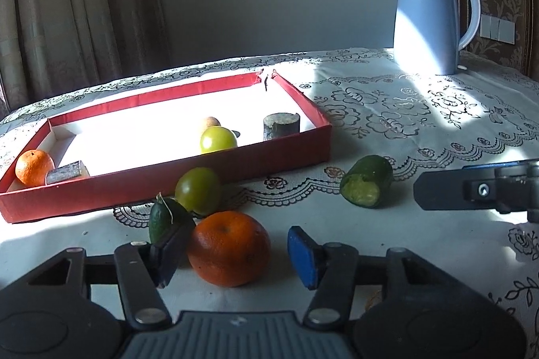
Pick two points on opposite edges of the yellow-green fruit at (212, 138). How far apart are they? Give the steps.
Actual span: about 3.0 cm
Edges: (200, 141), (234, 135)
Apparent span = sqrt((234 - 200)^2 + (141 - 135)^2) = 35 px
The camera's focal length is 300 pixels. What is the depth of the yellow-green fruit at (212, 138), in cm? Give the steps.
Distance = focal length * actual span / apparent span = 300 * 3.0 / 35 = 25.7 cm
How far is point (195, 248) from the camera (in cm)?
14.6
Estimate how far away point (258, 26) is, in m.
1.202
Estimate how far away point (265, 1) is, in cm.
114.6
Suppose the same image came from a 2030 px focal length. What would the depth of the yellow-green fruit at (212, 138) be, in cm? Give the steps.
Distance = focal length * actual span / apparent span = 2030 * 3.0 / 35 = 174.0 cm
